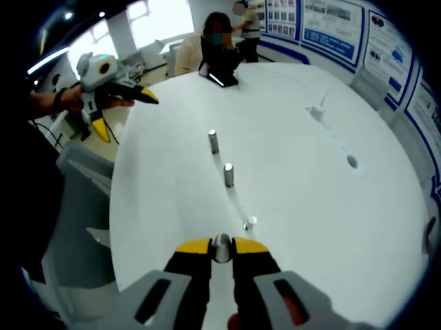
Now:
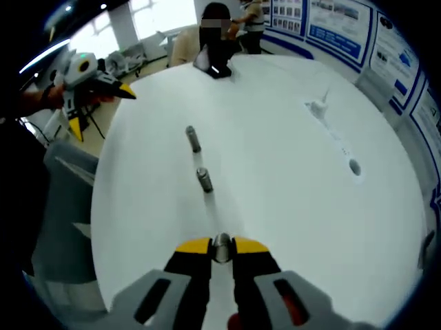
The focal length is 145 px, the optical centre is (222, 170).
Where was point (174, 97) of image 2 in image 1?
[186, 105]
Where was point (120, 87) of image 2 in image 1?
[142, 91]
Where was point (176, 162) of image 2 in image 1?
[196, 163]
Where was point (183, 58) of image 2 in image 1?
[186, 67]
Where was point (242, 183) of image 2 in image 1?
[258, 178]
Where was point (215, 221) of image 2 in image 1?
[237, 212]
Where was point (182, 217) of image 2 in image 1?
[207, 211]
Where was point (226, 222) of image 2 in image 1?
[246, 212]
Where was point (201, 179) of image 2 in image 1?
[226, 174]
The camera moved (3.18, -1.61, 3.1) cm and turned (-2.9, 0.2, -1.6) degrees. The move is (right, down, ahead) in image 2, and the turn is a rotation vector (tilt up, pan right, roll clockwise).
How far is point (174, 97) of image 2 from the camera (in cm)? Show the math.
Same point in image 1: (186, 105)
Lens distortion: too large to triangulate
Estimated depth ≈ 36.6 cm
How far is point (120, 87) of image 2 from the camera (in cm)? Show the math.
Same point in image 1: (142, 91)
Lens distortion: too large to triangulate
Estimated depth ≈ 20.4 cm
